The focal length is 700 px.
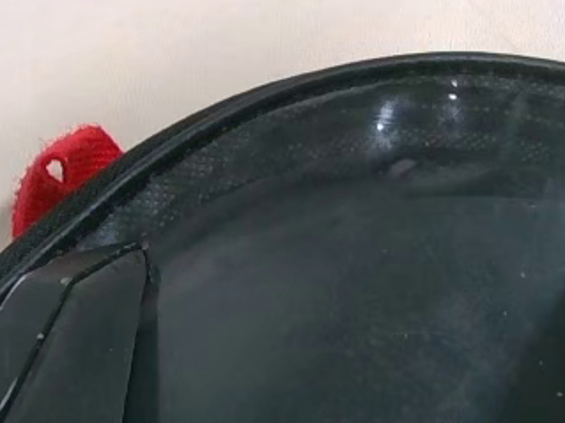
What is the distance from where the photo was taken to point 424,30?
0.145m

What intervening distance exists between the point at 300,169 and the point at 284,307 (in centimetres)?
2.3

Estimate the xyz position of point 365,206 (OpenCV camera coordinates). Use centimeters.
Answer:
(1.3, -0.1, 11.0)

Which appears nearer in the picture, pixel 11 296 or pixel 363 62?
pixel 11 296

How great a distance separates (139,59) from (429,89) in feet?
0.190

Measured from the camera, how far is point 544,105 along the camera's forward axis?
11.6 cm

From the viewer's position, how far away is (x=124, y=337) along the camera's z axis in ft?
0.302

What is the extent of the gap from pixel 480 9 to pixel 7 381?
122 mm

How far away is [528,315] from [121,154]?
0.065 metres

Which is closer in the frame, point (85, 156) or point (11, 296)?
point (11, 296)

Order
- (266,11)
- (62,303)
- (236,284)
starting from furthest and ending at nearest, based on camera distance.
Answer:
1. (266,11)
2. (236,284)
3. (62,303)

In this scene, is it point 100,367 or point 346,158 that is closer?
point 100,367

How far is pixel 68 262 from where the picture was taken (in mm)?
86

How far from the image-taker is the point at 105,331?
8.5 cm

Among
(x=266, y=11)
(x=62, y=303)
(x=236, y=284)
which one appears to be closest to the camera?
(x=62, y=303)

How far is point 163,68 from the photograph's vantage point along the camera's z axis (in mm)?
138

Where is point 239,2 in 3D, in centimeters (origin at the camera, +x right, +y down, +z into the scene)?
(-0.9, -4.4, 14.8)

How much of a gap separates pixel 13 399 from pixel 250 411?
3.9 cm

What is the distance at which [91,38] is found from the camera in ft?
0.463

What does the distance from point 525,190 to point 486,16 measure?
5.2 cm

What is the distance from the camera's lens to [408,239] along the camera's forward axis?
10.7cm

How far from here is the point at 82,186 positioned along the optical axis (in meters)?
0.104

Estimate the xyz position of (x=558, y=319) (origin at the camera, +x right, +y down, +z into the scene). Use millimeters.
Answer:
(41, 16, 101)
